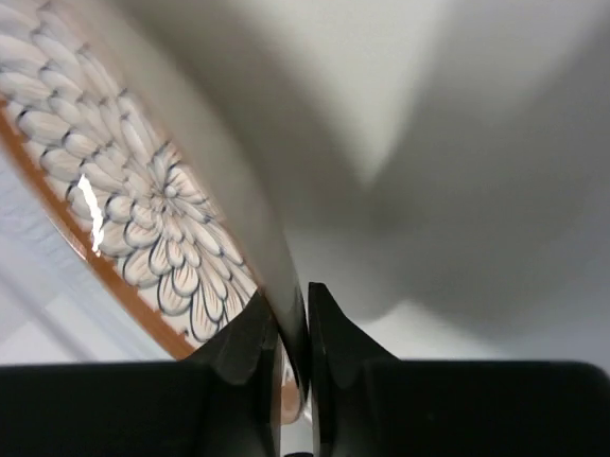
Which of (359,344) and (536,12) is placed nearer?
(536,12)

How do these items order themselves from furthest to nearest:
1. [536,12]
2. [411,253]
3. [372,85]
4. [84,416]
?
1. [411,253]
2. [372,85]
3. [536,12]
4. [84,416]

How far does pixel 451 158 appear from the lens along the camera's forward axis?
0.277 ft

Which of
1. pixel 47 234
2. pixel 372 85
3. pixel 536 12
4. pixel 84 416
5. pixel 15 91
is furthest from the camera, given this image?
pixel 47 234

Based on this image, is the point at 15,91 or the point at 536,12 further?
the point at 15,91

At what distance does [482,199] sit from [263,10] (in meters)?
0.062

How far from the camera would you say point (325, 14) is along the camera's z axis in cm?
8.1

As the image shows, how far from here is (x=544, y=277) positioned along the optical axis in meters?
0.090

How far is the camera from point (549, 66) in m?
0.060

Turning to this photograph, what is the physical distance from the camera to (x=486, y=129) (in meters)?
0.074

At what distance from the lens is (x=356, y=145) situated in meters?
0.102

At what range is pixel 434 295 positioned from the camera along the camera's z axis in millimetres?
128

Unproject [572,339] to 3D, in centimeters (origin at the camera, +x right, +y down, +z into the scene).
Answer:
(6.4, 2.6, 9.8)

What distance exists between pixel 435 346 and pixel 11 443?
0.144 meters

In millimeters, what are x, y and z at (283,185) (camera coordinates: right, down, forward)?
(-7, -15, 145)

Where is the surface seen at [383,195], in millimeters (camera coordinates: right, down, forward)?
(20, -9, 109)

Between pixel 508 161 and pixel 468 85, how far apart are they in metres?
0.016

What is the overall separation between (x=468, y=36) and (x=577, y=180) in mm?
30

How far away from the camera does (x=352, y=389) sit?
0.144ft

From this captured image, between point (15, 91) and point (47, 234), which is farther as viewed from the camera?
point (47, 234)

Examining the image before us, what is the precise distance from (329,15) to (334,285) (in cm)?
11.8

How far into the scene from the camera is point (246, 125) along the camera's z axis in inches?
5.19
